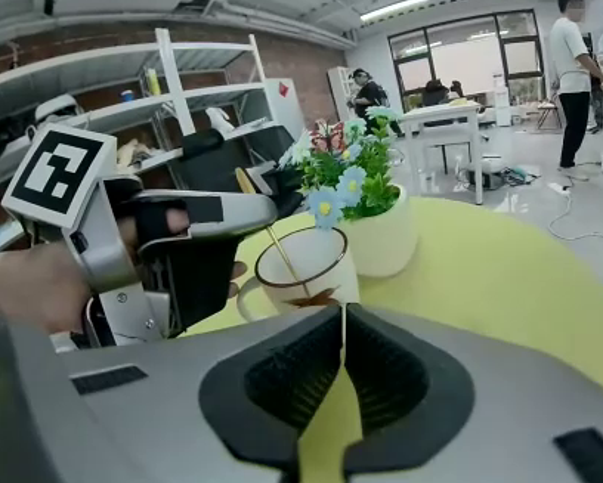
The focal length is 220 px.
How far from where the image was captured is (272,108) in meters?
2.28

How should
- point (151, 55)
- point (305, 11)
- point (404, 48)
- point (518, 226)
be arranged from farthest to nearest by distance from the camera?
point (404, 48), point (305, 11), point (151, 55), point (518, 226)

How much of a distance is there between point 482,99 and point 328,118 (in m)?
3.76

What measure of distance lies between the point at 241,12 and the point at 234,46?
918 mm

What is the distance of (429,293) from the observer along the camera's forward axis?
24.0 cm

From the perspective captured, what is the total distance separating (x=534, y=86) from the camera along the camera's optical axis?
2.50 meters

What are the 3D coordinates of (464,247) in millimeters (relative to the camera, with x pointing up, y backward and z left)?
(-17, -267, -226)

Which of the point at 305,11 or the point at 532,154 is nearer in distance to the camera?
the point at 532,154

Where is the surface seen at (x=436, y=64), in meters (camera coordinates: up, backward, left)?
(4.064, -3.546, -3.056)

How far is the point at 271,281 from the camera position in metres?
0.20

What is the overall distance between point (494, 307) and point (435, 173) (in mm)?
2684

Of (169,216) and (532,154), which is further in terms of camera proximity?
(532,154)

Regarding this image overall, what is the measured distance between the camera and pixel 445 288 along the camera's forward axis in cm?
23.4

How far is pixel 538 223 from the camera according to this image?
3.455ft

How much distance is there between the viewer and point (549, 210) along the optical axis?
42.30 inches

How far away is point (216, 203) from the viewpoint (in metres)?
0.15

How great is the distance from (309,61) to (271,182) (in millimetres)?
3252
